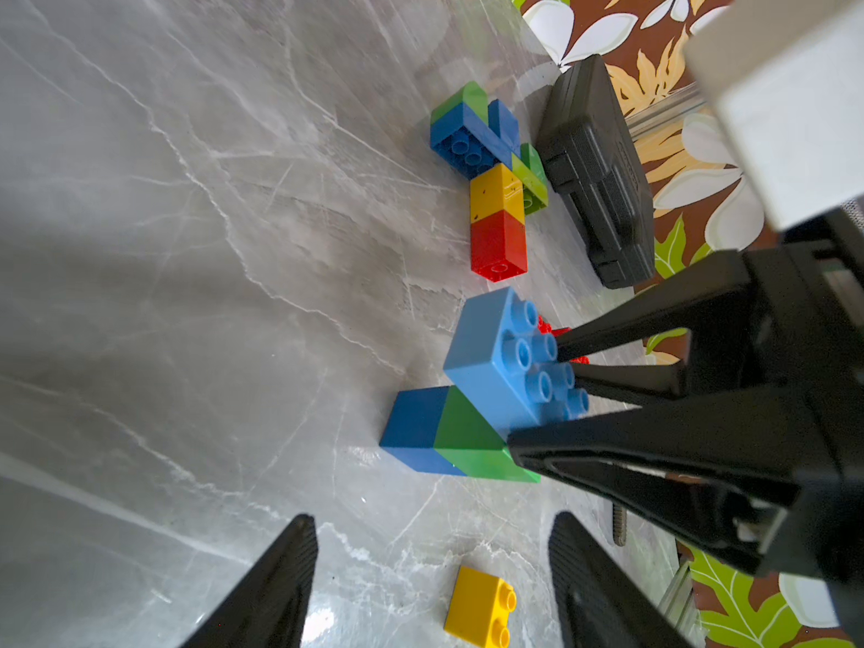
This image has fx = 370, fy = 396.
Compute the x-y correction (tool frame, no approach) needed to point the gripper at the long light-blue studded plastic brick seen at (x=503, y=367). In mm, please. Roughly is fine. Right by 21mm, up by 27mm.
I'm the arm. In my wrist camera, how far is the small yellow studded brick seen at (x=485, y=597) above or below where I'm pointing in mm? Roughly is fine. Down by 129mm.
How far must you still advance to be level with the long light-blue studded plastic brick seen at (x=503, y=367) in mm? Roughly is fine. Approximately 33mm.
Relative to where the hand is now, is the small yellow studded brick seen at (x=485, y=597) left or right? Right.
